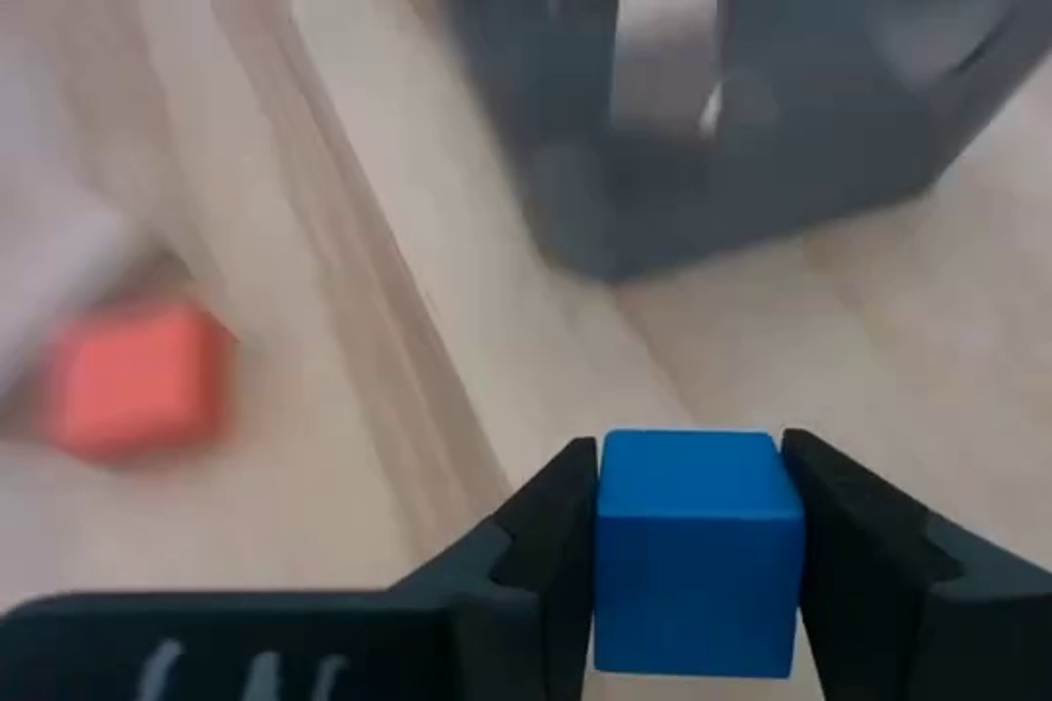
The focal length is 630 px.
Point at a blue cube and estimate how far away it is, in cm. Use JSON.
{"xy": [698, 550], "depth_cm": 8.0}
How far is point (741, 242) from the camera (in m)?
0.166
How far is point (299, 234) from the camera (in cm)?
17.7
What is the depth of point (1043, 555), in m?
0.138
